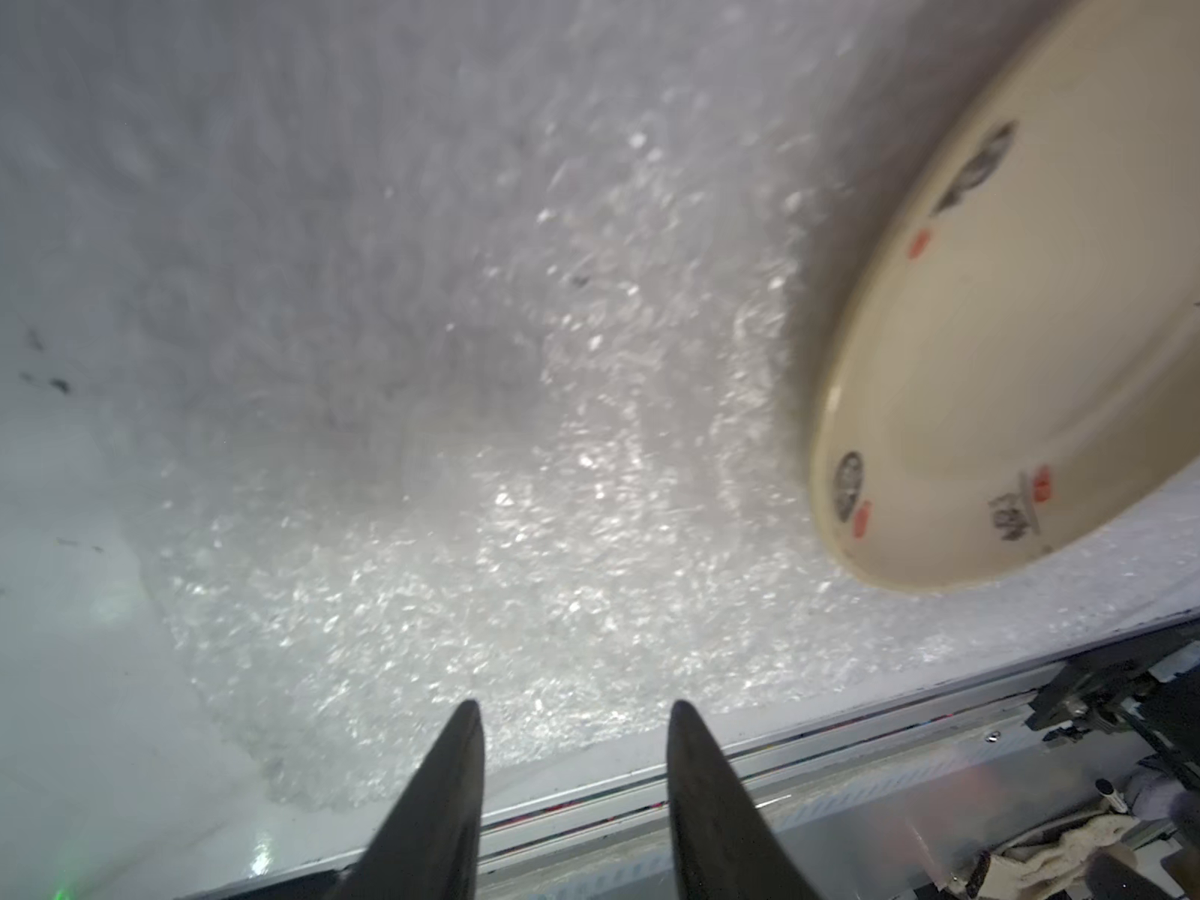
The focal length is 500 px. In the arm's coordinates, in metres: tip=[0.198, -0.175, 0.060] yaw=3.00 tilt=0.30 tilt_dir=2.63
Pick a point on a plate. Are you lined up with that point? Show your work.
Plate: at (1041, 328)
Going straight down, the gripper lands at: (538, 548)
Error right in the image ≈ 0.141 m
Error up in the image ≈ 0.043 m
Image right, in the arm's axes = (cos(yaw), sin(yaw)) = (cos(3.00), sin(3.00)) = (-0.990, 0.141)
Image up, in the arm's axes = (-sin(yaw), cos(yaw)) = (-0.141, -0.990)
Move = error right × image right + error up × image up = 0.141 × (-0.990, 0.141) + 0.043 × (-0.141, -0.990) = (-0.146, -0.023) m
Target = tip + move = (0.198, -0.175) + (-0.146, -0.023) = (0.052, -0.198) m
Distance to move = √((-0.146)² + (-0.023)²) = 0.148 m
Lined up (within 0.02 m)? 0.148 ≥ 0.02, so no
